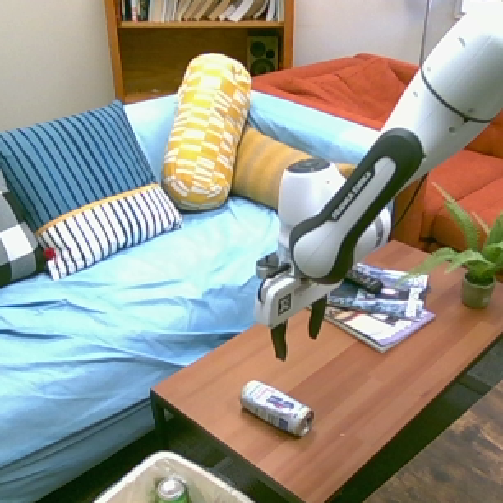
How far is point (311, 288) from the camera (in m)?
1.098
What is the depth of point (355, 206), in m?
0.838
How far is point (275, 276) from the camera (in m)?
1.028
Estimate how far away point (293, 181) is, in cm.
96.7
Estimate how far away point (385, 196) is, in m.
0.814
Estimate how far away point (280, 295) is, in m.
1.035
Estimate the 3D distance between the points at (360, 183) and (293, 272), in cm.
25.5
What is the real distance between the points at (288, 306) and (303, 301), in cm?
3.9
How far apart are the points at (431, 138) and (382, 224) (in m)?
0.193
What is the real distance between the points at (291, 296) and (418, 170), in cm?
34.1
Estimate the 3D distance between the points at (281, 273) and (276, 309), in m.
0.059
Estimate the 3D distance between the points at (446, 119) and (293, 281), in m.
0.375
